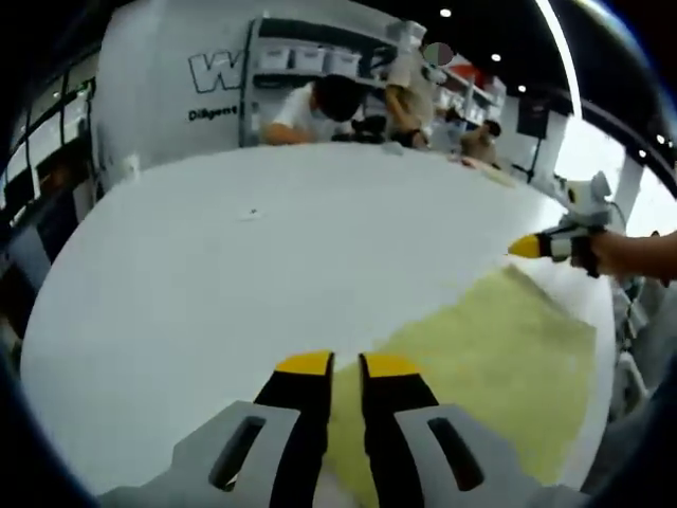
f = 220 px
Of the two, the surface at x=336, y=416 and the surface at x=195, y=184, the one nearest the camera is the surface at x=336, y=416.
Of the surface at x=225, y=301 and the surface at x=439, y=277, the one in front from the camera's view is the surface at x=225, y=301.
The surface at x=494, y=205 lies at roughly 353mm from the camera.
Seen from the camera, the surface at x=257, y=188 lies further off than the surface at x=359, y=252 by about 69mm.
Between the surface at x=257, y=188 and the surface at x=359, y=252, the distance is 169mm.
